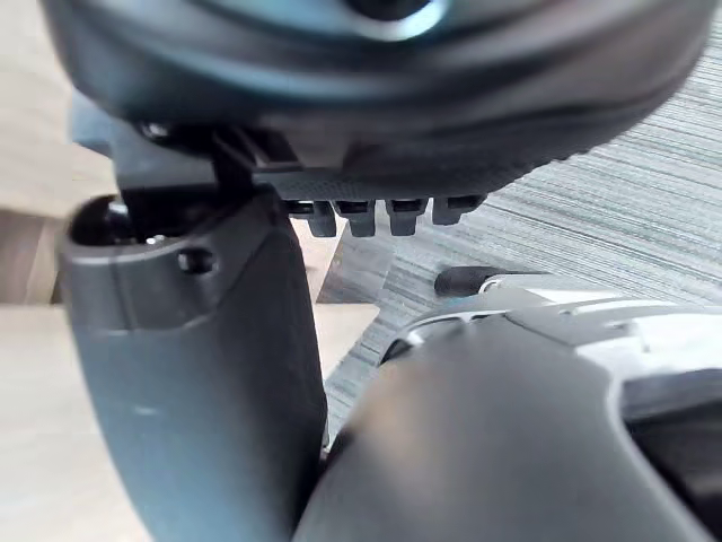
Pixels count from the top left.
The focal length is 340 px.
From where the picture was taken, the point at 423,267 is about 62 cm away.
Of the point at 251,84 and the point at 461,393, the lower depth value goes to the point at 251,84.
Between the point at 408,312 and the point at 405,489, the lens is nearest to the point at 405,489.
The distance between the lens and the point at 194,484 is 5 cm.
